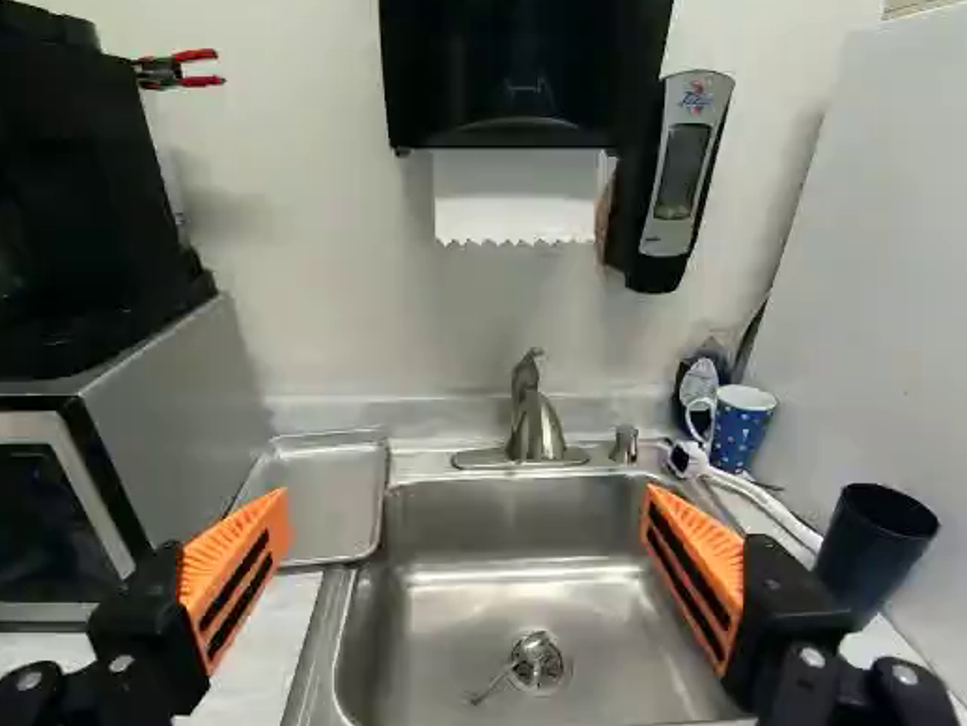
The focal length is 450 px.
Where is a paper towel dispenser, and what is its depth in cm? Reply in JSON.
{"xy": [525, 36], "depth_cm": 43.7}
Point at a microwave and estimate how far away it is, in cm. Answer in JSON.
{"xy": [27, 489], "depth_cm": 42.3}
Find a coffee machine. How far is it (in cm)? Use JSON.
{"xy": [19, 251], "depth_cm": 47.4}
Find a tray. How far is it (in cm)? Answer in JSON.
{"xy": [329, 471], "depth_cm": 80.4}
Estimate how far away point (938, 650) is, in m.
0.480
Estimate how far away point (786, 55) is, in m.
0.627
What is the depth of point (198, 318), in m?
0.611
